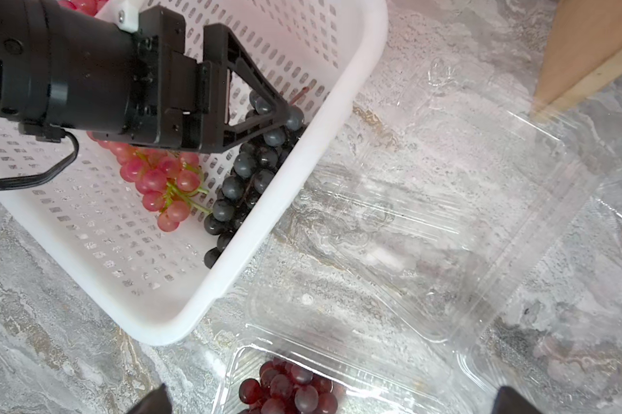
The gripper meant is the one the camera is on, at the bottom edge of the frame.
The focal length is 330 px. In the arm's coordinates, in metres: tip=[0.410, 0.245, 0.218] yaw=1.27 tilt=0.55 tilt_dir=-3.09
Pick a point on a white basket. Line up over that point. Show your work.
White basket: at (301, 4)
Spot straight below the gripper: (374, 293)
Offset right in the picture ≈ -0.049 m
Offset up in the picture ≈ 0.210 m
Picture right, in the arm's axes = (cos(yaw), sin(yaw)) = (cos(1.27), sin(1.27)) = (0.296, 0.955)
Picture up, in the arm's axes = (-sin(yaw), cos(yaw)) = (-0.955, 0.296)
Move = offset right × picture right + offset up × picture up = -0.049 × (0.296, 0.955) + 0.210 × (-0.955, 0.296) = (-0.215, 0.015) m
Target = tip + move = (0.410, 0.245) + (-0.215, 0.015) = (0.195, 0.260) m
Length of the move = √((-0.215)² + 0.015²) = 0.216 m
Lined up before the move (within 0.02 m)? 0.216 ≥ 0.02, so no
